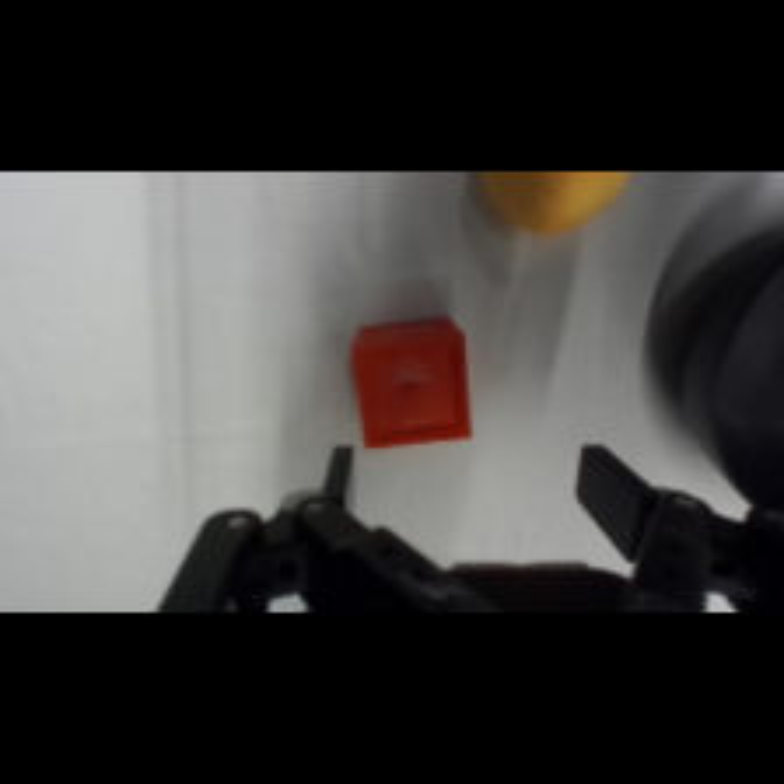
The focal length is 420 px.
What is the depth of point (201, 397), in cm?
26.1
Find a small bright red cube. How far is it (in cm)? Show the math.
Location: (411, 379)
Edges: (360, 389), (468, 378)
Size in pixels = sqrt((468 - 360)^2 + (389 - 378)^2) = 109 px
True size: about 5.2 cm
Distance = focal length * true size / size in pixels = 420 * 5.2 / 109 = 20.0 cm
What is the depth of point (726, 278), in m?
0.23
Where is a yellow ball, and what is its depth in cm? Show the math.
Location: (540, 201)
Edges: (495, 203), (607, 203)
Size in pixels = 607 - 495 = 112 px
True size: about 4.8 cm
Distance = focal length * true size / size in pixels = 420 * 4.8 / 112 = 18.0 cm
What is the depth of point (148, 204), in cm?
22.7
